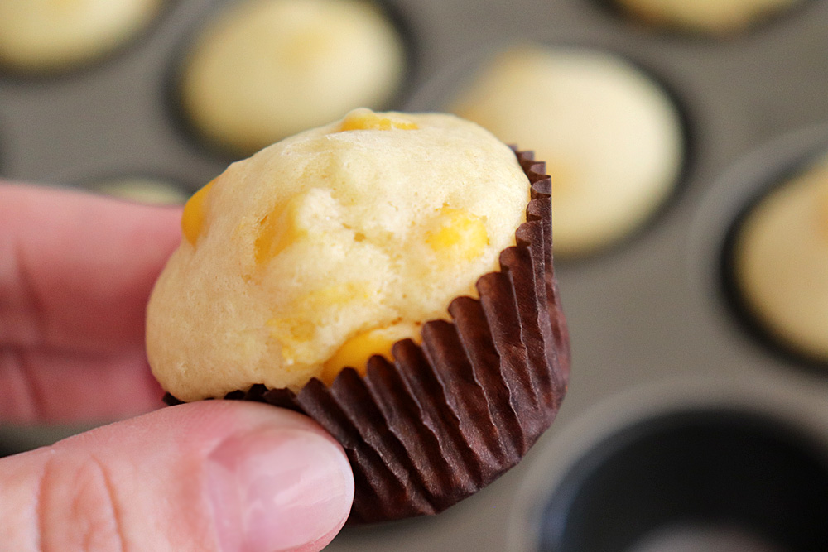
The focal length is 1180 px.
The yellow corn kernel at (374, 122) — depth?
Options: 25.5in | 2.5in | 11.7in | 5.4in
5.4in
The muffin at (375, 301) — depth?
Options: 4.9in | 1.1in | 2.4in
4.9in
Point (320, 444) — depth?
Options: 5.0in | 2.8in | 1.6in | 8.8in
5.0in
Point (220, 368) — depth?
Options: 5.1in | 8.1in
5.1in
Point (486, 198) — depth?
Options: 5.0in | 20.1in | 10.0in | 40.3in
5.0in
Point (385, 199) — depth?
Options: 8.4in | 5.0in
5.0in
